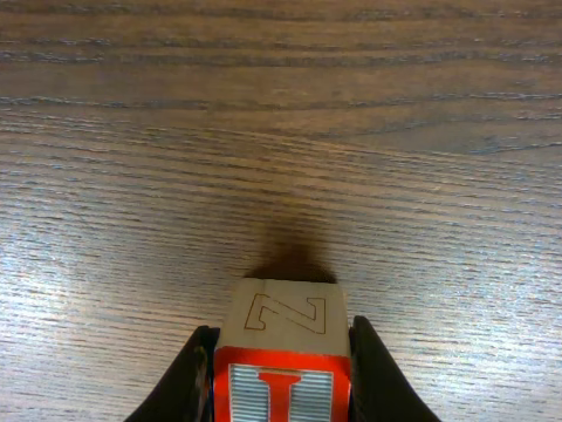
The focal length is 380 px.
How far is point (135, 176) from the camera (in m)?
0.101
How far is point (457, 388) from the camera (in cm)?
12.1
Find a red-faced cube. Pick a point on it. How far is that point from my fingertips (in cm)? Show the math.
Where the fingertips would meet: pixel (269, 346), depth ~ 9.5 cm
Red-faced cube: pixel (281, 365), depth ~ 7.7 cm
Forward = object depth - fingertip depth = 7.7 - 9.5 = -1.8 cm
Right of the fingertips ~ 0.3 cm
Down from the fingertips ~ -0.3 cm
Straight-line distance = sqrt(forward**2 + right**2 + down**2) = sqrt((-1.8)**2 + 0.3**2 + (-0.3)**2) = 1.8 cm
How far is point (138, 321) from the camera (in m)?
0.117
